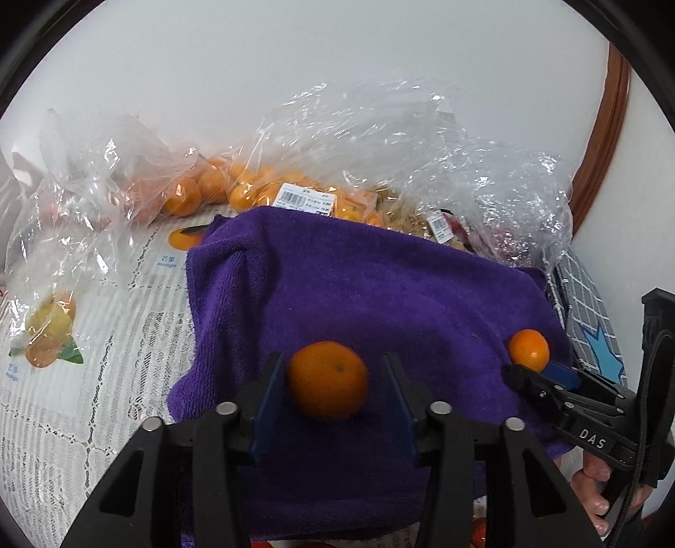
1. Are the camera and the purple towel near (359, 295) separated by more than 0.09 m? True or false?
True
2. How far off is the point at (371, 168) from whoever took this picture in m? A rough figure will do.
0.28 m
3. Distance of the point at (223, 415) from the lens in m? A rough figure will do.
0.07 m
